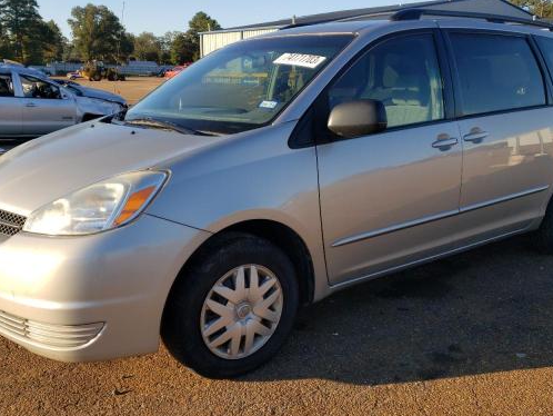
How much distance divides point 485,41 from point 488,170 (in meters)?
1.00

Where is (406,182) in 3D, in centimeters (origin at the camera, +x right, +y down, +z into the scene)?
(80, -15, 339)

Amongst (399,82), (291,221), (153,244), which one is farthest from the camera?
(399,82)

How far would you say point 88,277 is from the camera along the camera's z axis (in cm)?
236

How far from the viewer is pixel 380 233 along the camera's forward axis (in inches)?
131

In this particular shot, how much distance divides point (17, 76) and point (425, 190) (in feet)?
34.4

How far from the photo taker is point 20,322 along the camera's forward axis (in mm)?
2525

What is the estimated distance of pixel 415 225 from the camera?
3.52 metres

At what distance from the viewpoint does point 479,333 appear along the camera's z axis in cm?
341

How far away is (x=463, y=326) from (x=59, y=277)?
7.98 feet

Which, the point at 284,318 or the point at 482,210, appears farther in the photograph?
the point at 482,210

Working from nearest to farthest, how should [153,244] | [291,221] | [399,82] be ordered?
[153,244]
[291,221]
[399,82]

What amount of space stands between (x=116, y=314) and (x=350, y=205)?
140cm

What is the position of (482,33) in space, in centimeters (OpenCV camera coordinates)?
(152, -128, 409)

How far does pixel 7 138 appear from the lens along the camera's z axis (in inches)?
451

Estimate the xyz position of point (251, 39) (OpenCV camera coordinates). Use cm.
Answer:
(-19, -125, 413)

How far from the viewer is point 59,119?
39.2ft

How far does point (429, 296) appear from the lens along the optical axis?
13.0 feet

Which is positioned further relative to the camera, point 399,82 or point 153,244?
point 399,82

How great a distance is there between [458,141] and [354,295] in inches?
50.6

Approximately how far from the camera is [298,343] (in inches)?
129

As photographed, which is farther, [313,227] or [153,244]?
[313,227]

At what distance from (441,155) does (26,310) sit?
2.54 meters
